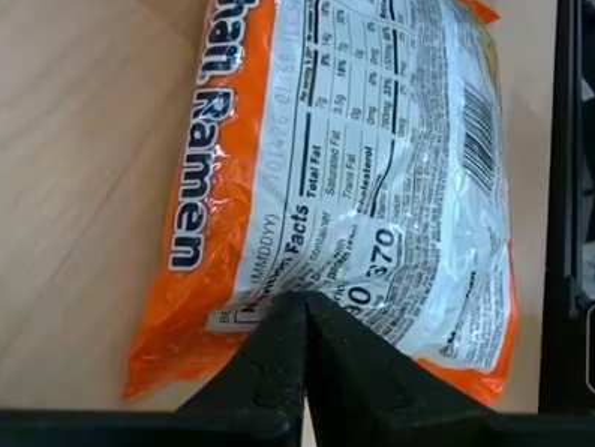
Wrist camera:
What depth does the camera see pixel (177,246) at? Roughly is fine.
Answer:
About 0.10m.
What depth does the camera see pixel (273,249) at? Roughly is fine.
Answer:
About 0.11m.
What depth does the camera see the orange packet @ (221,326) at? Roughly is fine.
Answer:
About 0.11m.
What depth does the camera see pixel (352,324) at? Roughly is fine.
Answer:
About 0.09m.
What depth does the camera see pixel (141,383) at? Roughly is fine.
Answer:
About 0.11m.
